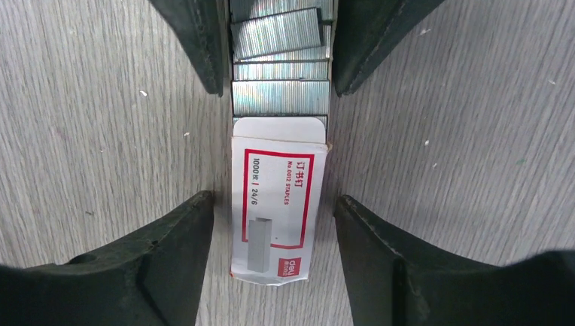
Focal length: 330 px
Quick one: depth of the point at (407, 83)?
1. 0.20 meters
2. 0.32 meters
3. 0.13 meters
3
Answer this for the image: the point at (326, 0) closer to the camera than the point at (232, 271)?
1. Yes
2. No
1
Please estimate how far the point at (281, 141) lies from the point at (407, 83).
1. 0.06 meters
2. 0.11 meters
1
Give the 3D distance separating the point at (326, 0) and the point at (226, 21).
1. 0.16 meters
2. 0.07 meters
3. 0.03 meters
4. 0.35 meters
3
